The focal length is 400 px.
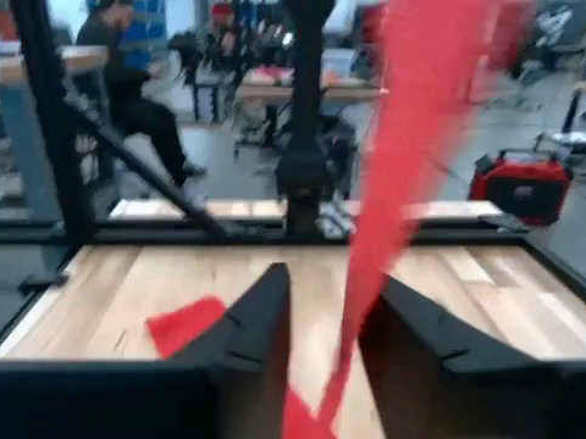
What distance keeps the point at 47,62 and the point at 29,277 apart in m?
0.294

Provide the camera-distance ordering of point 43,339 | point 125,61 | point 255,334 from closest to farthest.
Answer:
point 255,334, point 43,339, point 125,61

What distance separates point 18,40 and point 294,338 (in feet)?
1.678

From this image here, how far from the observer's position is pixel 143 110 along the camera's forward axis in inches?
82.95

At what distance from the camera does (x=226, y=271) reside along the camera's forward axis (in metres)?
0.578

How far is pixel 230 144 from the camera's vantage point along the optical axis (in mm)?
3852

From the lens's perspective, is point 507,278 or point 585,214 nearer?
point 507,278

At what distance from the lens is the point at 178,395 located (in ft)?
0.110

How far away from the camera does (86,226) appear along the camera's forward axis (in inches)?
24.55

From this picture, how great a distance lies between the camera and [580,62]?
127.15 inches

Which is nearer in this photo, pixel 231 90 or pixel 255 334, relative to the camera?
pixel 255 334

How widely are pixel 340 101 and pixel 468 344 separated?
6.816 feet

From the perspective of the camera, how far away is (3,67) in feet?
3.439

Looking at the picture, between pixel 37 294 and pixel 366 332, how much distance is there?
560 mm

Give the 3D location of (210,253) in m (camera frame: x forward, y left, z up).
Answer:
(0.623, 0.131, -0.053)

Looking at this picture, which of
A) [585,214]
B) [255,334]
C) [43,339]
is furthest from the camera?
[585,214]

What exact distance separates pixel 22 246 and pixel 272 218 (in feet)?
1.352

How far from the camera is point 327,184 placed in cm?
60.7

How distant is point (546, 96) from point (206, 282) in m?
5.094

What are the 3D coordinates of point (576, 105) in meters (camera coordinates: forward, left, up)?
(3.649, -2.579, 1.039)

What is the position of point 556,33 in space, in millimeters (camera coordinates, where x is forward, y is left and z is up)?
(3985, -2617, 1854)

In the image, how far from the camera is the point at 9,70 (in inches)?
41.76

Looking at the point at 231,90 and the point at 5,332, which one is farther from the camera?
the point at 231,90
